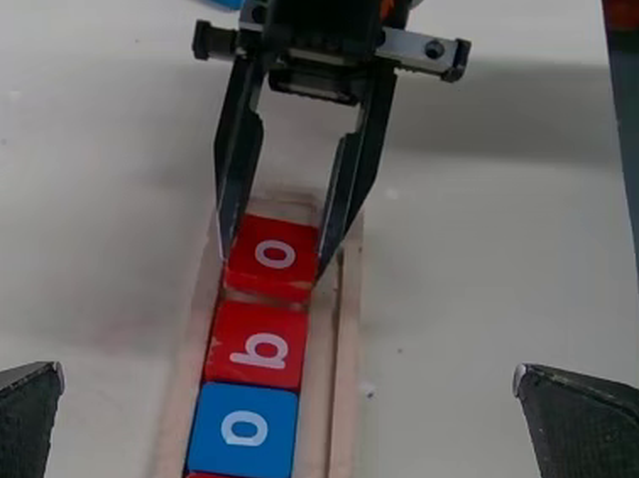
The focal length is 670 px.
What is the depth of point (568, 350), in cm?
22.5
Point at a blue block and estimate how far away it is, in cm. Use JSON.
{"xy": [242, 426], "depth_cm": 20.3}
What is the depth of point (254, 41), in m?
0.217
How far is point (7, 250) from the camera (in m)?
0.246
